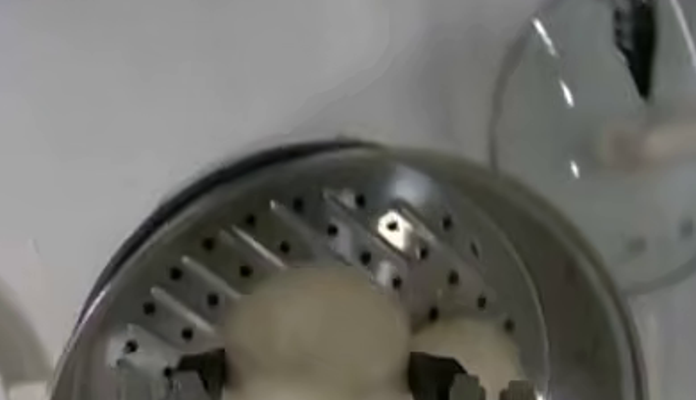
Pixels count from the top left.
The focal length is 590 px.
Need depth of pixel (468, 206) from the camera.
344mm or so.

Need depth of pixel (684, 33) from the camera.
554mm or so.

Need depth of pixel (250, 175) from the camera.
274mm or so.

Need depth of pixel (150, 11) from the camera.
418mm or so.

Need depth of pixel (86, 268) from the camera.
418mm or so.

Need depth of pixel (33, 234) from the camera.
405mm or so.

